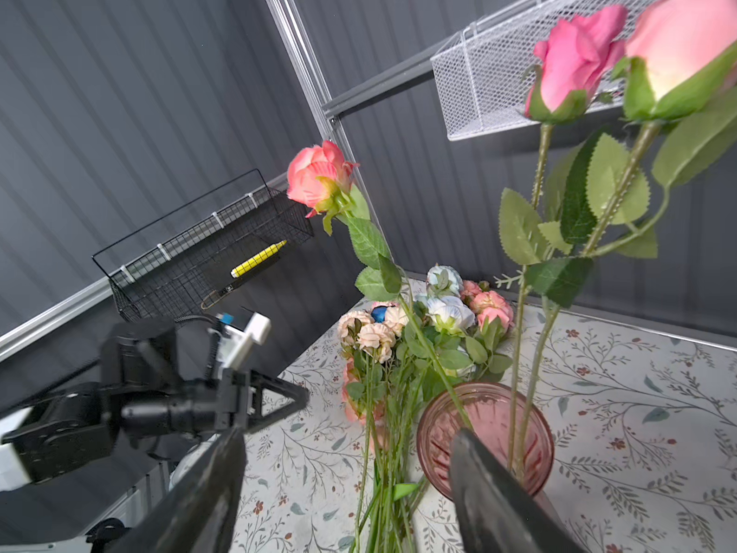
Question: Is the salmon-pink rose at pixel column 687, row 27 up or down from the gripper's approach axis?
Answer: Up.

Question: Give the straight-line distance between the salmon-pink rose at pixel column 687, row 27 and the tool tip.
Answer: 215 mm.

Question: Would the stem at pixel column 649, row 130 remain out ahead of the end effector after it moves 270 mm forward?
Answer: No.

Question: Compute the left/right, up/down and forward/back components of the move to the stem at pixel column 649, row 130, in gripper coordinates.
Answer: 155 mm right, 75 mm up, 106 mm forward.

